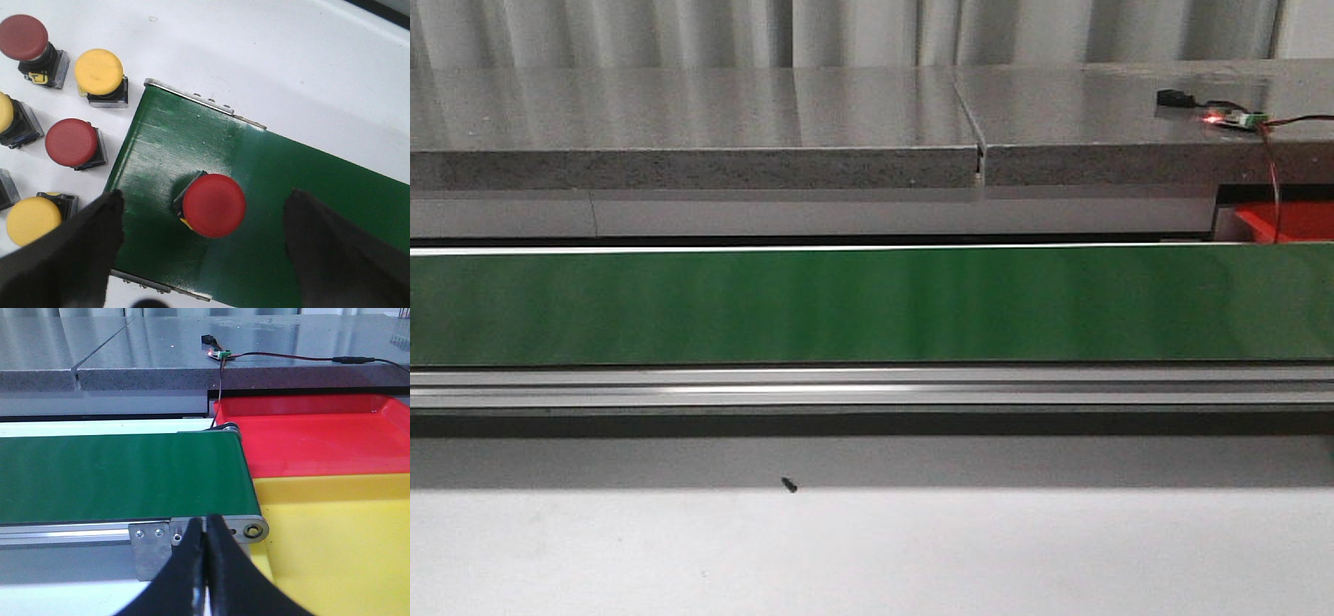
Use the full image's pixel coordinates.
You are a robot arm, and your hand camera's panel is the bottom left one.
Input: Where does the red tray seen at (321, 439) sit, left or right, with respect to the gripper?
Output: right
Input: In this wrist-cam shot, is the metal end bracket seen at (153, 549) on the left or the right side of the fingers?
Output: left
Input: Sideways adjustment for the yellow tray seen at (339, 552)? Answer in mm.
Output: right 130
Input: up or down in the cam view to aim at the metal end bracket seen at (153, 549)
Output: down
